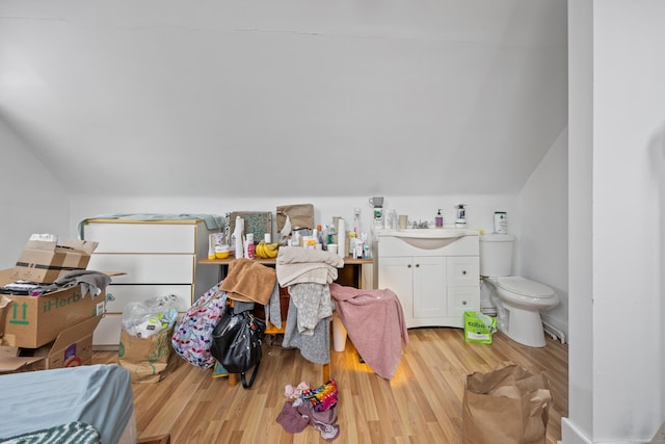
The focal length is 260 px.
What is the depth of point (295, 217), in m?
2.56
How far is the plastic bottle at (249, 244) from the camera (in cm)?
217.0
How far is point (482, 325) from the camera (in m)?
2.25
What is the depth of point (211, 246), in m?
2.21
